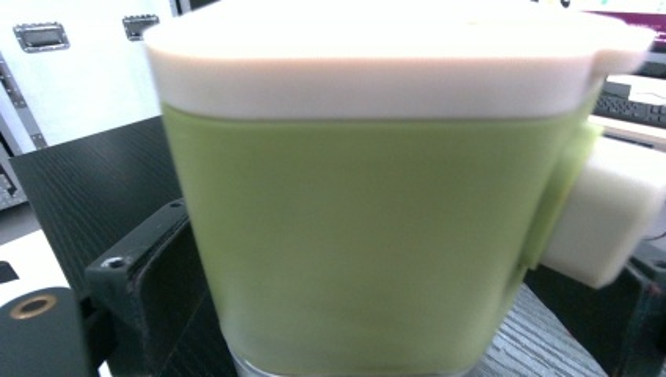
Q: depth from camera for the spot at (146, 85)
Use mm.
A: 1720 millimeters
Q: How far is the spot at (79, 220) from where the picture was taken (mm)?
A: 210 millimeters
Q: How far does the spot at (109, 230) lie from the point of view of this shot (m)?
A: 0.201 meters
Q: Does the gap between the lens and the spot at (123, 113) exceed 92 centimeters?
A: Yep
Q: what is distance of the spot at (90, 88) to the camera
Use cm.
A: 156.9 centimeters
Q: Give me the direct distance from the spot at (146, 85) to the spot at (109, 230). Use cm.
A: 180.4 centimeters
